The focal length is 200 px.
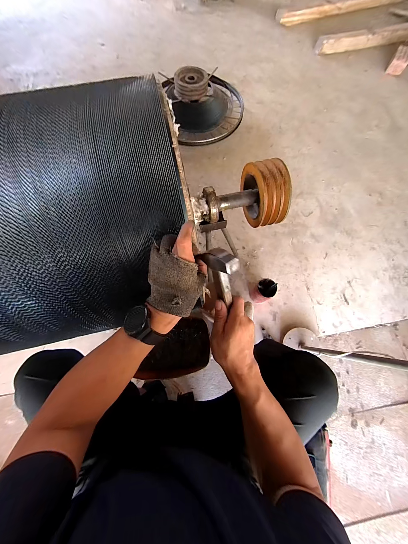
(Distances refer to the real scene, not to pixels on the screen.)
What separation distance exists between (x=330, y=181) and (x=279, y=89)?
3.057 feet

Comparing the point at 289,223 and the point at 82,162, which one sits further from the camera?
the point at 289,223

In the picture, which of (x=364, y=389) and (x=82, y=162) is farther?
(x=364, y=389)

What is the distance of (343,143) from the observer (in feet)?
3.989

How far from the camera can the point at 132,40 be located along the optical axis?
157.9 cm

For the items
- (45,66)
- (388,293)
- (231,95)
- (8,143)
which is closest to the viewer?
(8,143)

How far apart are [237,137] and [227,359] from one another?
4.575 feet

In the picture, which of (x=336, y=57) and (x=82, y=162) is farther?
(x=336, y=57)

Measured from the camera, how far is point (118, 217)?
327 mm

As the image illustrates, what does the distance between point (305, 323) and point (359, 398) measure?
1.123 feet

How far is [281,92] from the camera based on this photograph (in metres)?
1.450

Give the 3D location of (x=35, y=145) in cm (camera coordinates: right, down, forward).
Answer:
(-26.2, -19.7, 30.8)

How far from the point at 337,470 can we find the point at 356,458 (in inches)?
3.38

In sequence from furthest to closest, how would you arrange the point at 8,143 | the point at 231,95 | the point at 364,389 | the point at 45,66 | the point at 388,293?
the point at 45,66
the point at 231,95
the point at 388,293
the point at 364,389
the point at 8,143

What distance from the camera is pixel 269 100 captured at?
139.1cm

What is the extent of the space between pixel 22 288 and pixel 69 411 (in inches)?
8.69

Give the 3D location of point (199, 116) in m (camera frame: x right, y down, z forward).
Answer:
(-0.028, -0.991, 1.262)

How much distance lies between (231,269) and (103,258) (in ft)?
0.744

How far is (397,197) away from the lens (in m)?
1.106

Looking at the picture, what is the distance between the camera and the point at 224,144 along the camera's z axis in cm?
124.7

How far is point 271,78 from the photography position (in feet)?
4.920

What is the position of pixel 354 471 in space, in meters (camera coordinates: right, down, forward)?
(0.550, 0.731, 0.722)

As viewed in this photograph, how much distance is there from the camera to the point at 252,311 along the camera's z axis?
85.0cm
